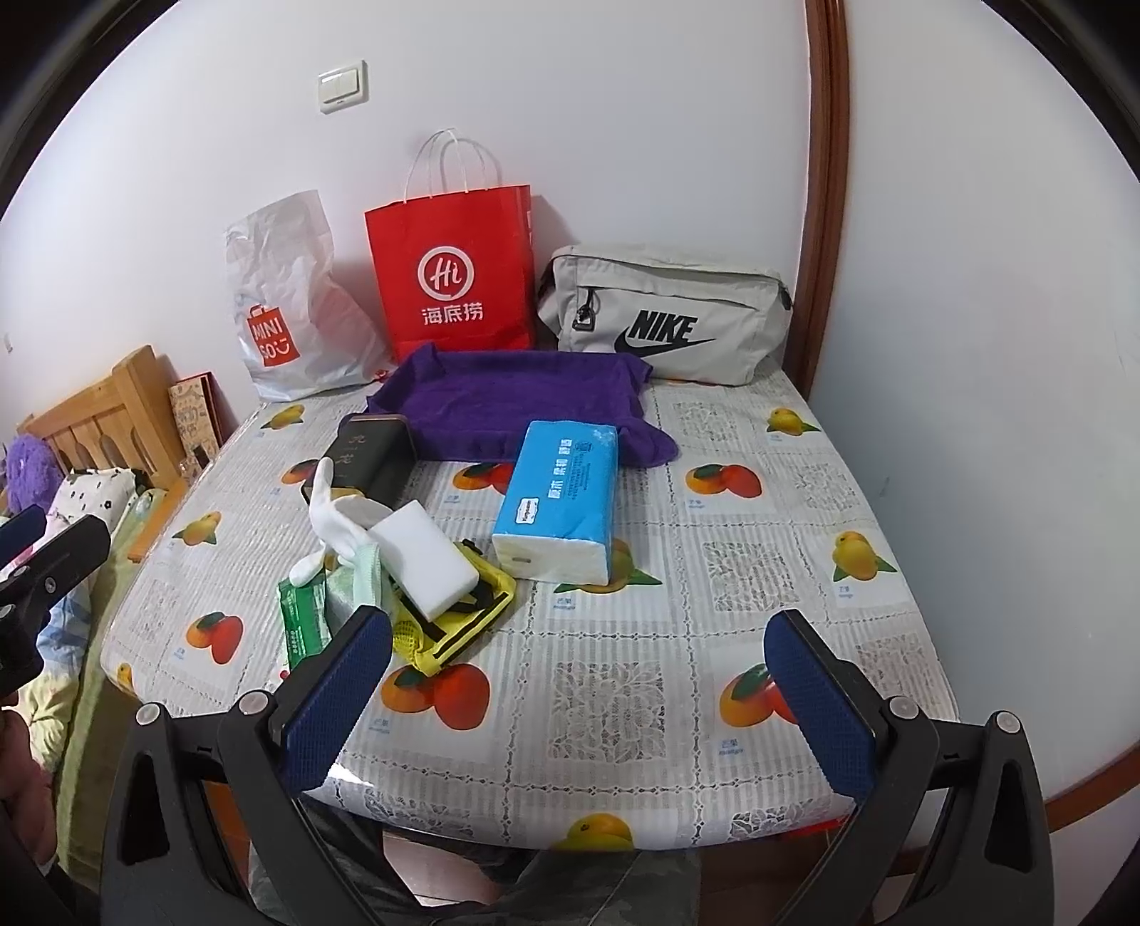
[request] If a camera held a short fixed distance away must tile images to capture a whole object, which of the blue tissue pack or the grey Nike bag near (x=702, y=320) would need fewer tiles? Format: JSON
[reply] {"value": "the blue tissue pack"}
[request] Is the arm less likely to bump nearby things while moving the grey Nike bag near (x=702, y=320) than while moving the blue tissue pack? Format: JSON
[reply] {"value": "no"}
